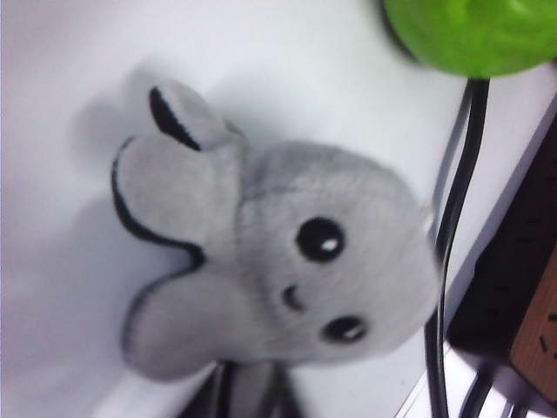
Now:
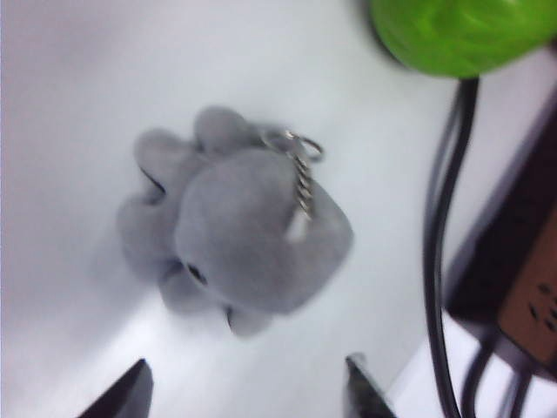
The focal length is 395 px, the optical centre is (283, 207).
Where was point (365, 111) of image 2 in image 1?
[370, 109]
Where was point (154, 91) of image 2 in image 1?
[118, 61]
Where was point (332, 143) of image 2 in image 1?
[334, 144]
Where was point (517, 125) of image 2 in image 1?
[519, 138]
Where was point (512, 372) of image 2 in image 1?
[506, 405]
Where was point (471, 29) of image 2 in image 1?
[512, 16]
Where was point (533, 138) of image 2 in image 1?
[534, 153]
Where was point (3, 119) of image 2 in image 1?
out of view
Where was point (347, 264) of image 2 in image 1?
hidden
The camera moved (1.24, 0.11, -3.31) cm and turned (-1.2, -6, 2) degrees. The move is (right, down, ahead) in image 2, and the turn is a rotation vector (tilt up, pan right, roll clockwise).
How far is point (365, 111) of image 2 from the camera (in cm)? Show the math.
Same point in image 1: (370, 109)
Lens distortion: small
Corrected for the turn = (370, 109) rotated by (1.2, 6, -2) degrees = (411, 93)
Parallax in x = 411 - 365 = 46 px
Pixels from centre = 411 - 283 = 128 px
Depth = (focal length * move right - pixels from centre * move ahead) / parallax = (395 * 1.24 - 128 * (-3.31)) / 46 = (489.8 - (-423.68)) / 46 = 913.48 / 46 = 19.9 cm
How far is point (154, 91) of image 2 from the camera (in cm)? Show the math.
Same point in image 1: (118, 61)
Lens distortion: small
Corrected for the turn = (118, 61) rotated by (1.2, 6, -2) degrees = (159, 62)
Parallax in y = 62 - 91 = -29 px
Pixels from centre = 62 - 207 = -145 px
Depth = (focal length * move down - pixels from centre * move ahead) / parallax = (395 * 0.11 - (-145) * (-3.31)) / (-29) = (43.45 - 479.95) / (-29) = -436.5 / (-29) = 15.1 cm
